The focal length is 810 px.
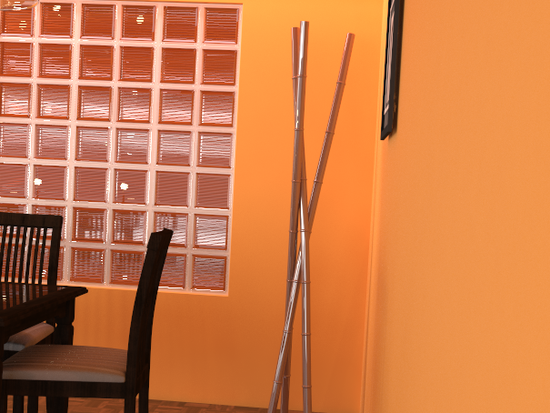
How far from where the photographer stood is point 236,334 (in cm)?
345

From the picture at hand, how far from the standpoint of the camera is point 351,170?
3.40 meters

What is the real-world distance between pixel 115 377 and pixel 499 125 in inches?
67.8

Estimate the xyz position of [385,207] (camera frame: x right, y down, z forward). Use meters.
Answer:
(0.33, 0.00, 2.41)

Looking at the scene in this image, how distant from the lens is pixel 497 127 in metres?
0.77

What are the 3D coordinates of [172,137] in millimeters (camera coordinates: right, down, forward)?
(-442, -295, 3469)

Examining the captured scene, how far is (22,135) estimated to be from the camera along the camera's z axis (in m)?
3.52

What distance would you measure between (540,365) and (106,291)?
121 inches

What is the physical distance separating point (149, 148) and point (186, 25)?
1.80ft

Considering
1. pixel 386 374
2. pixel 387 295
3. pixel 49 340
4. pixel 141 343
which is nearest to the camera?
pixel 386 374

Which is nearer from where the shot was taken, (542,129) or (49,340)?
(542,129)

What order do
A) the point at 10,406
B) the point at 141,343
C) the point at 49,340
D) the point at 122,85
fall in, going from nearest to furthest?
1. the point at 141,343
2. the point at 49,340
3. the point at 10,406
4. the point at 122,85

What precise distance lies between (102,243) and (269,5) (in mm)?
1247

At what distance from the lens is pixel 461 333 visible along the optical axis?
90cm

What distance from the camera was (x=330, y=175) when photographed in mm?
3405

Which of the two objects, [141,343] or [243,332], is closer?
[141,343]

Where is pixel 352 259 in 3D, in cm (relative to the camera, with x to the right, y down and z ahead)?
(33, 22, 341)

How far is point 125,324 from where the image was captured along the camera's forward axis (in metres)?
3.49

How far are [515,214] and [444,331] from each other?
405 mm

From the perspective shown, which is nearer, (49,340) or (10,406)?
(49,340)

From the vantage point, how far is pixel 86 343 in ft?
11.5

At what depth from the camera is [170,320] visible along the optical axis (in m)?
3.47

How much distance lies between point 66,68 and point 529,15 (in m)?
3.08
